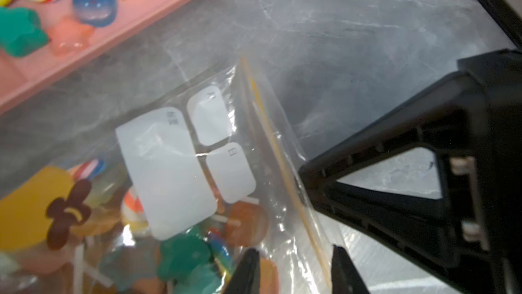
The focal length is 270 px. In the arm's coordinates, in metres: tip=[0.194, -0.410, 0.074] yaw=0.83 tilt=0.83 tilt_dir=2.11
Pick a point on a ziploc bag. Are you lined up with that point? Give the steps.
Ziploc bag: pixel (93, 261)
Spot straight below the gripper: (267, 241)
Offset right in the image ≈ -0.072 m
Offset up in the image ≈ -0.001 m
Image right, in the arm's axes = (cos(yaw), sin(yaw)) = (cos(0.83), sin(0.83)) = (0.675, 0.738)
Image up, in the arm's axes = (-sin(yaw), cos(yaw)) = (-0.738, 0.675)
Move = offset right * image right + offset up * image up = -0.072 * (0.675, 0.738) + (-0.001) * (-0.738, 0.675) = (-0.048, -0.054) m
Target = tip + move = (0.194, -0.410) + (-0.048, -0.054) = (0.146, -0.464) m
Distance to move = sqrt((-0.048)^2 + (-0.054)^2) = 0.072 m
Lined up (within 0.02 m)? 0.072 >= 0.02, so no
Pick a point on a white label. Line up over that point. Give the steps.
White label: pixel (230, 170)
Spot straight below the gripper: (267, 241)
Offset right in the image ≈ -0.023 m
Offset up in the image ≈ 0.035 m
Image right, in the arm's axes = (cos(yaw), sin(yaw)) = (cos(0.83), sin(0.83)) = (0.675, 0.738)
Image up, in the arm's axes = (-sin(yaw), cos(yaw)) = (-0.738, 0.675)
Move = offset right * image right + offset up * image up = -0.023 * (0.675, 0.738) + 0.035 * (-0.738, 0.675) = (-0.041, 0.007) m
Target = tip + move = (0.194, -0.410) + (-0.041, 0.007) = (0.153, -0.403) m
Distance to move = sqrt((-0.041)^2 + 0.007^2) = 0.042 m
Lined up before moving (within 0.02 m)? 0.042 >= 0.02, so no
